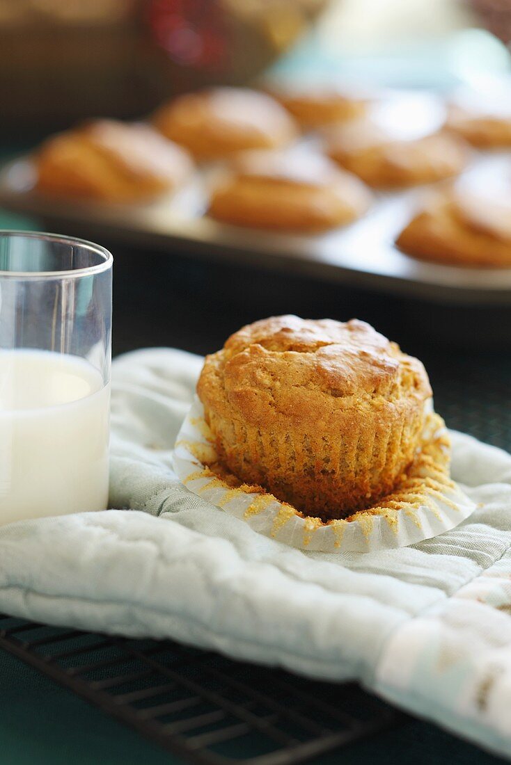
The z-distance from the camera to the white paper muffin liner at <351, 535> is forty-three centimetres.
Measured along its longest side, the larger of the white paper muffin liner at <351, 535> and the golden brown muffin top at <308, 370> is the white paper muffin liner.
The range from the camera to the golden brown muffin top at <308, 370> is forty-four centimetres.
